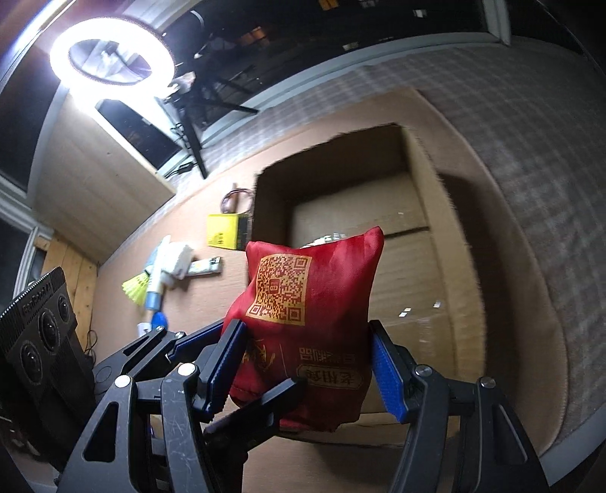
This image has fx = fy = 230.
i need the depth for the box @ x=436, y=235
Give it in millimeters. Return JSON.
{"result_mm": 186}
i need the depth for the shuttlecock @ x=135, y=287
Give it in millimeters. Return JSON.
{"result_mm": 369}
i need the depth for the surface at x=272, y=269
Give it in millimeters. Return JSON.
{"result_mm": 117}
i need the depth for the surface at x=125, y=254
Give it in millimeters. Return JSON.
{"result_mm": 551}
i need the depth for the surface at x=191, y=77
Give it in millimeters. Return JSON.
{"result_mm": 297}
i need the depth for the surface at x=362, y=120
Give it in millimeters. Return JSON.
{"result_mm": 290}
